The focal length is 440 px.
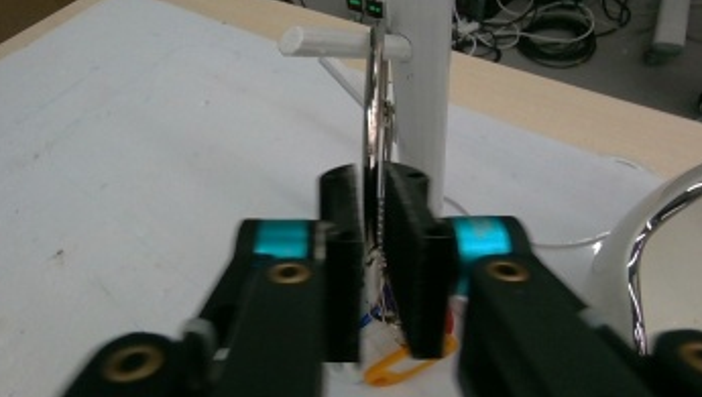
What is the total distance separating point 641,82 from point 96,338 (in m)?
1.418

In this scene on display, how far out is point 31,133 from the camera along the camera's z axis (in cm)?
35.5

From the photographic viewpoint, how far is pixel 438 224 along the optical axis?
0.281 ft

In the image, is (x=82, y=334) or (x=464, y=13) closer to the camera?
(x=82, y=334)

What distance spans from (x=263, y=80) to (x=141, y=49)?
0.493 ft

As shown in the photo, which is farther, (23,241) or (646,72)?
(646,72)

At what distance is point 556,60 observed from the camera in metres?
1.325

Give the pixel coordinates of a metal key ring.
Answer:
[371,137]

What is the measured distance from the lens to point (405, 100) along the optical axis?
0.152 metres

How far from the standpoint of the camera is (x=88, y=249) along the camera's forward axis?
274 millimetres

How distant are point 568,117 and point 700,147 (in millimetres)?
74

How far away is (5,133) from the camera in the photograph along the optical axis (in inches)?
14.15

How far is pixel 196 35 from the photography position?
41.5 centimetres

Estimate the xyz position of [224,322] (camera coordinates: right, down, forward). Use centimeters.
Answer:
(-2.1, 2.1, 7.2)

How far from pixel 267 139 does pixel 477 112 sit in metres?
0.148

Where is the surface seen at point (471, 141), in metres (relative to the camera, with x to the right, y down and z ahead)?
(0.077, -0.037, 0.290)

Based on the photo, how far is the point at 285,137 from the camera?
1.037 feet

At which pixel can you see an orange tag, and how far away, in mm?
(395, 365), 211 mm

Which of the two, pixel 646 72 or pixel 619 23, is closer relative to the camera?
pixel 646 72
